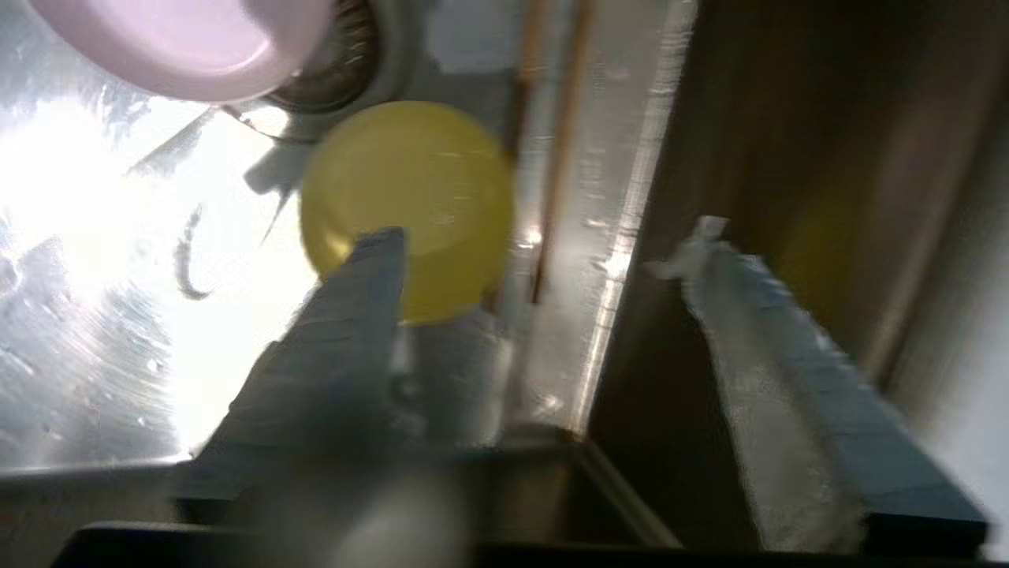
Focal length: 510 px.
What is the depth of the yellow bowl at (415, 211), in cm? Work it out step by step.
True span ≈ 10.5 cm
Edge pixels: (302, 188), (509, 230)
Apparent span = √((509 − 302)² + (230 − 188)²) = 211 px
Distance from the camera = focal length × true span ÷ apparent span = 510 × 10.5 ÷ 211 = 25.4 cm
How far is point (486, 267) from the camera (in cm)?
27.0
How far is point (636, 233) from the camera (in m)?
0.37
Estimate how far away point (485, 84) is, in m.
0.31
